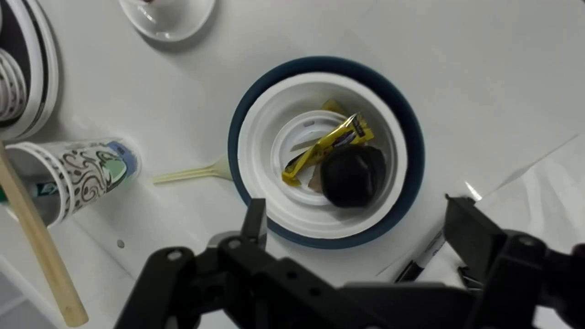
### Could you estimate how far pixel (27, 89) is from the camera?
Around 0.410 m.

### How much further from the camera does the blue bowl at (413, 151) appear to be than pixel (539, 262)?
0.178 m behind.

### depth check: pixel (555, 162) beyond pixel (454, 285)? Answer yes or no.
no

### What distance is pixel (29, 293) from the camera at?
Maybe 0.599 m.

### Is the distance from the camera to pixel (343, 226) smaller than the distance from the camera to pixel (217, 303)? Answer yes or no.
no

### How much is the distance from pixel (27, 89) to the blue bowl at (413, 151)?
It comes to 0.452 m.

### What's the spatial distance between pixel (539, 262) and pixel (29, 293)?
Best guess: 0.764 m.

